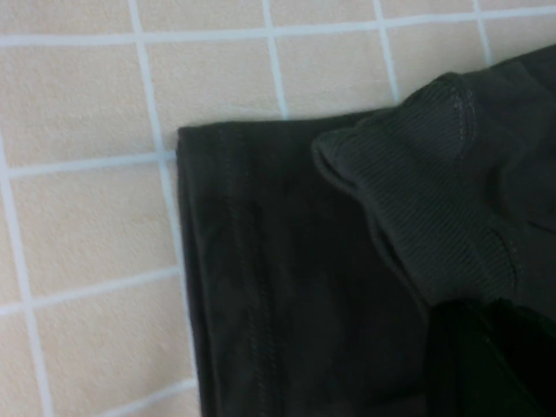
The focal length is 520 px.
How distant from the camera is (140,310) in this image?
16.5 centimetres

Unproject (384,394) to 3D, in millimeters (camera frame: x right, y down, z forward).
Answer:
(37, 65, 184)

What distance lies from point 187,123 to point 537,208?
0.139m

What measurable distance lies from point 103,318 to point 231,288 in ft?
0.133

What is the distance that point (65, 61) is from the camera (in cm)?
16.2

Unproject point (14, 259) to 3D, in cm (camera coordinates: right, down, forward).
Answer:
(-7.6, 1.5, 15.1)

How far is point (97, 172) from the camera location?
16.4 cm

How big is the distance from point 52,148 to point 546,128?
0.185 meters

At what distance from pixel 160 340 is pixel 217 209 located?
4.6cm

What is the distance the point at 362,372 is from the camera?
0.182m

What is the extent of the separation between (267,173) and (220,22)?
0.181 feet

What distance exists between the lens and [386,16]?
206mm

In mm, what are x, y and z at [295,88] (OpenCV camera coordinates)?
(6, -44, 192)

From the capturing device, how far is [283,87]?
0.191 m

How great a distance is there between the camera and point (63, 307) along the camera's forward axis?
0.511 ft

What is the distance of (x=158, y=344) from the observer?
166 mm

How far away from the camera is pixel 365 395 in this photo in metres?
0.182

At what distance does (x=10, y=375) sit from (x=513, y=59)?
0.218 m
